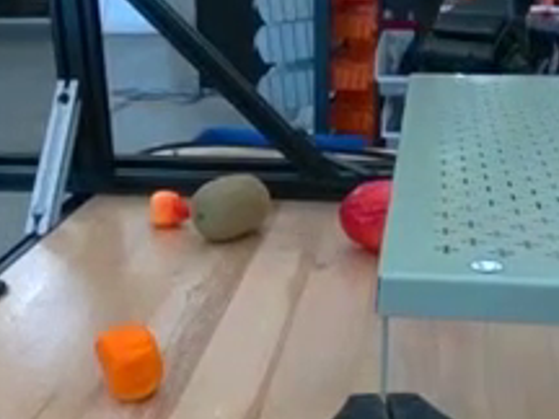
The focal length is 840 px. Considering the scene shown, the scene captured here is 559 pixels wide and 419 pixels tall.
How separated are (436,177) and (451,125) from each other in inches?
3.26

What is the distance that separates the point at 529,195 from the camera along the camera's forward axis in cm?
29.0

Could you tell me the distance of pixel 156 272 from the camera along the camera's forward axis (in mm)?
624

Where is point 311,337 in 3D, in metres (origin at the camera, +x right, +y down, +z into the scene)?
(0.021, 0.081, 0.519)

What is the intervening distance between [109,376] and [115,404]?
1.6 centimetres

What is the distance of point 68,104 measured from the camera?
0.756 meters

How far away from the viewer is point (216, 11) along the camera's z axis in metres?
4.257

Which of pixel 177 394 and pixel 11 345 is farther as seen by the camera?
pixel 11 345

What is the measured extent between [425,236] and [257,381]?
0.791ft

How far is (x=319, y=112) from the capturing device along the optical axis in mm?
2837

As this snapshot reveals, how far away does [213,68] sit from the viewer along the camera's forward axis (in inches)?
29.45

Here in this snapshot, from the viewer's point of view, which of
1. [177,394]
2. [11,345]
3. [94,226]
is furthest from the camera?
[94,226]

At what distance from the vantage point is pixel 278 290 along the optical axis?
583 mm

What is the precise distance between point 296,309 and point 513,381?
0.513 feet

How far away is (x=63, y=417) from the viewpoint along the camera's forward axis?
17.33 inches

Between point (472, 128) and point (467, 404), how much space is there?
0.154 meters

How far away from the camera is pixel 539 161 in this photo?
1.080 ft

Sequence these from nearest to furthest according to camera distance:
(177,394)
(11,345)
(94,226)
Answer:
(177,394) → (11,345) → (94,226)

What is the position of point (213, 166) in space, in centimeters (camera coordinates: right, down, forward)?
(-6.3, -4.0, 81.9)

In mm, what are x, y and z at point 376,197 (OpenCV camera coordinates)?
(75, -8, 648)

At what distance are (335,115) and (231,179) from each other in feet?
7.307
